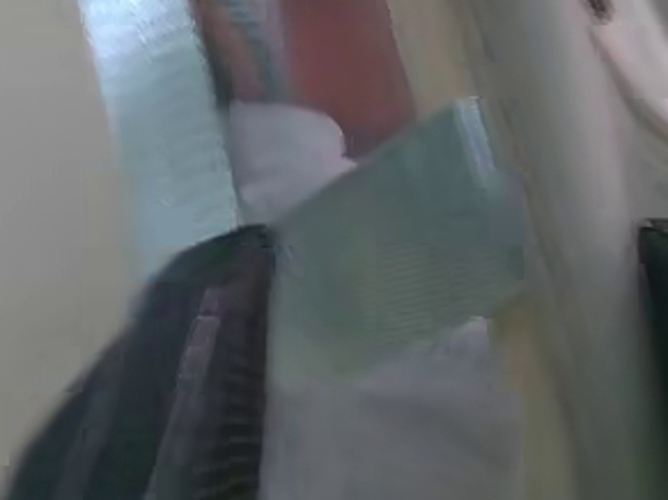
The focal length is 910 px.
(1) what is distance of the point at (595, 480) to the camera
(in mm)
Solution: 81 mm
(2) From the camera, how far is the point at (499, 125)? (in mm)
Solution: 85 mm
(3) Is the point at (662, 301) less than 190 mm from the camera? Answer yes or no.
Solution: yes
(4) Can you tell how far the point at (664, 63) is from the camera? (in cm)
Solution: 12.6 cm
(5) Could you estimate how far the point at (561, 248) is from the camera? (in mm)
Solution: 82 mm
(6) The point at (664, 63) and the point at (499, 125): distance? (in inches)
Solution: 2.1 in
